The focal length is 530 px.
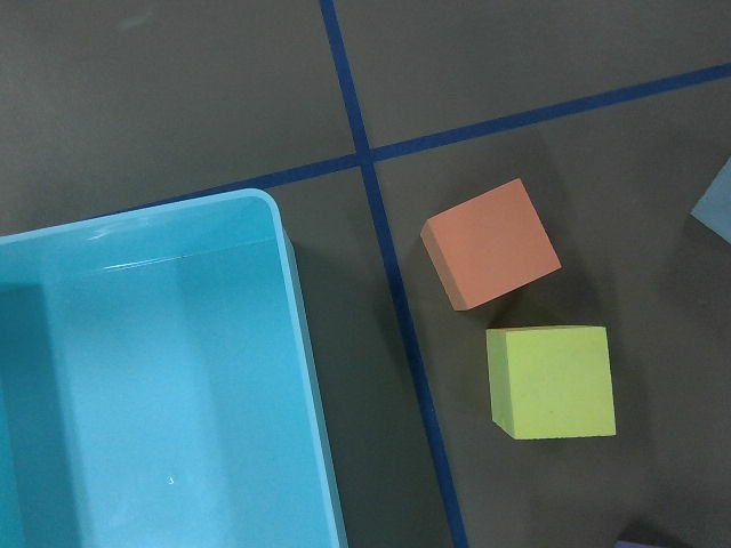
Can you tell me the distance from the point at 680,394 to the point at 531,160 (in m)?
0.195

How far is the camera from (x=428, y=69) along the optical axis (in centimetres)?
38.9

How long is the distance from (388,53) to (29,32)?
0.887 feet

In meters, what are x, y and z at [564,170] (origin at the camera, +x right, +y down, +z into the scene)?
(0.144, -0.076, 0.382)

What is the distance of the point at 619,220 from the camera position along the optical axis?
0.379m

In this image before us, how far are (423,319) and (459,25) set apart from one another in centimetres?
21.8

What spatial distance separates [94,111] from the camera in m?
0.390

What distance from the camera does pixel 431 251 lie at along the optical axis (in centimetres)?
36.3

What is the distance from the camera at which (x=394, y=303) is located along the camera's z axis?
1.240 ft

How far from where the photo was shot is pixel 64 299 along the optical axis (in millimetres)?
379

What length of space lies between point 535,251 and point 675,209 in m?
0.136

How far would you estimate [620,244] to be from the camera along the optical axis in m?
0.378

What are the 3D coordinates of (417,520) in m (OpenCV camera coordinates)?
(0.036, 0.169, 0.368)

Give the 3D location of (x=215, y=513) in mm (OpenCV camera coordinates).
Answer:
(-104, 165, 368)

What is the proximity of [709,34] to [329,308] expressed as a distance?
0.344 meters

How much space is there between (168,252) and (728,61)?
1.399 ft

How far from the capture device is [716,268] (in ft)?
1.234

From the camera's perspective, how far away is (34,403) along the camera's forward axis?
374 millimetres
